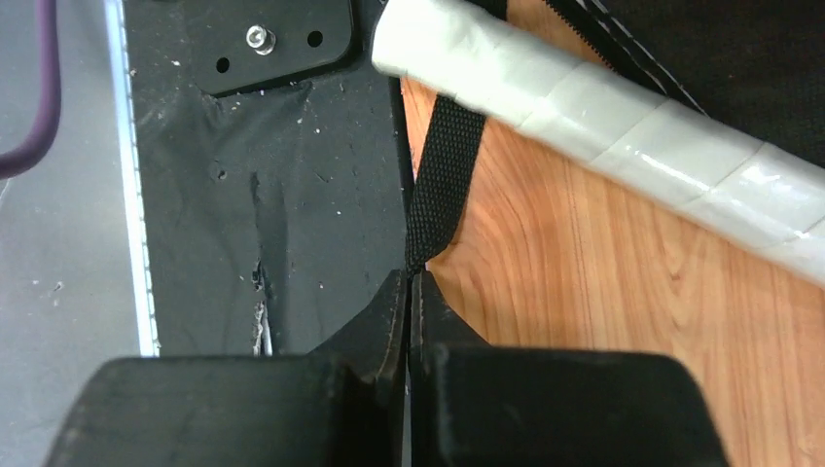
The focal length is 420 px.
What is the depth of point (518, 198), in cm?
14.3
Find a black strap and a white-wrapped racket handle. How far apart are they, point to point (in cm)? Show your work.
Black strap: at (456, 124), depth ≈ 14.6 cm
White-wrapped racket handle: at (720, 175), depth ≈ 11.1 cm
Gap across the image ≈ 7.1 cm
Depth gap = 14.6 - 11.1 = 3.5 cm
Total distance = √(gap across the image² + depth gap²) = √(7.1² + 3.5²) = 7.9 cm
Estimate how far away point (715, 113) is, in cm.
12.6
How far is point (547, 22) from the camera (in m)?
0.141
